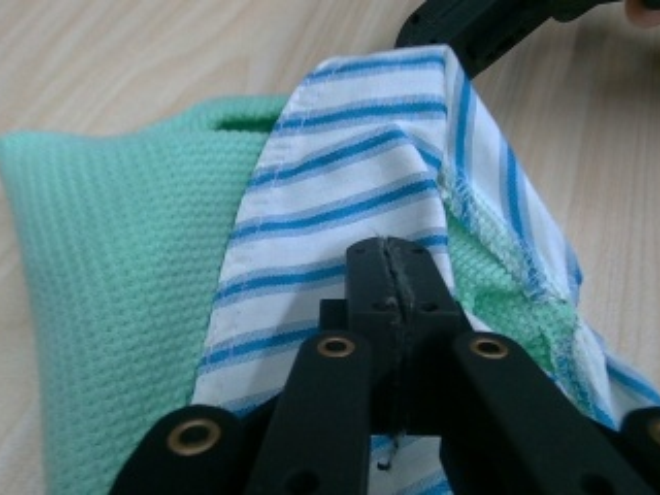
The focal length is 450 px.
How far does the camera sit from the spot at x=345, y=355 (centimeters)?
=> I'd estimate 7.0cm.
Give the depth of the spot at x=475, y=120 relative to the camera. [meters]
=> Estimated at 0.119m.
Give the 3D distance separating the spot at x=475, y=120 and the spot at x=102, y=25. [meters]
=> The distance is about 0.141m.
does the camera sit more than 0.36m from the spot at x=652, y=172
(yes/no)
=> No.
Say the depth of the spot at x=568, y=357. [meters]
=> About 0.090m.
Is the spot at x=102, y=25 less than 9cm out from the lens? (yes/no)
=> No.
